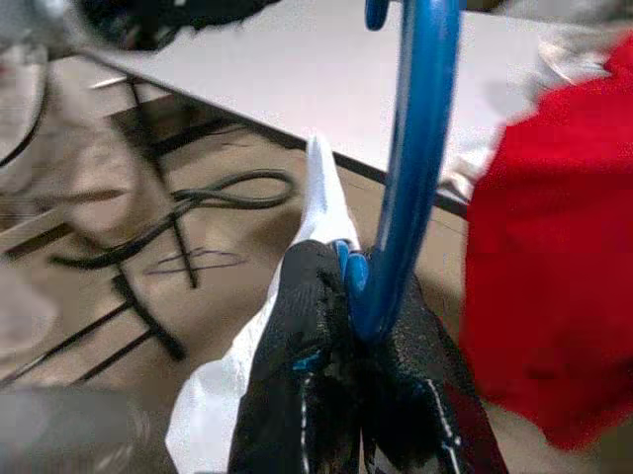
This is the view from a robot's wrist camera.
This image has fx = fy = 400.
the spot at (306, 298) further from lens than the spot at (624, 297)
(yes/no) no
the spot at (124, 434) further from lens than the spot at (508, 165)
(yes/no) yes
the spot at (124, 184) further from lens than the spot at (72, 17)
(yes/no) yes
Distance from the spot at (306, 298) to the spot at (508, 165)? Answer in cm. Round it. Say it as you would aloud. twenty-six centimetres
